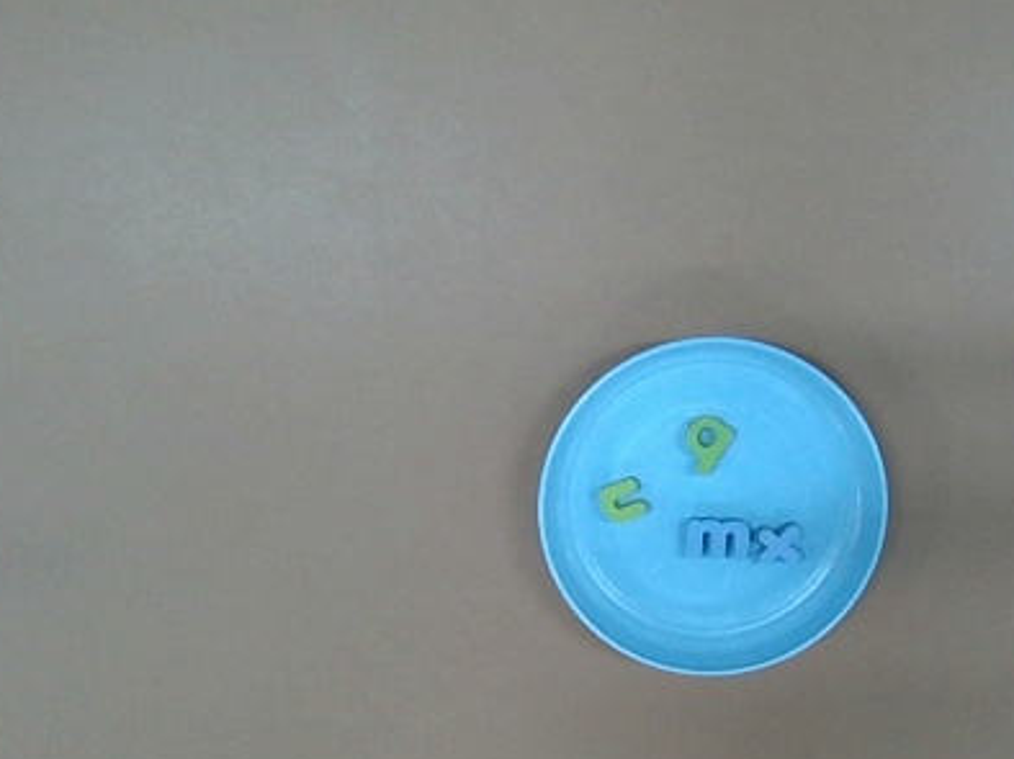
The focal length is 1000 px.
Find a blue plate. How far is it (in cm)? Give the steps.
Pixel: (714, 484)
Opposite edges: (592, 627), (836, 383)
Size in the image = √((836 − 592)² + (627 − 383)²) = 345 px
Physical size ≈ 20.1 cm
Distance = focal length × physical size / size in the image = 1000 × 20.1 / 345 = 58.3 cm
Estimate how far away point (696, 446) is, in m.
0.59
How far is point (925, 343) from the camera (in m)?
0.58
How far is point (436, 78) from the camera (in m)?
0.55
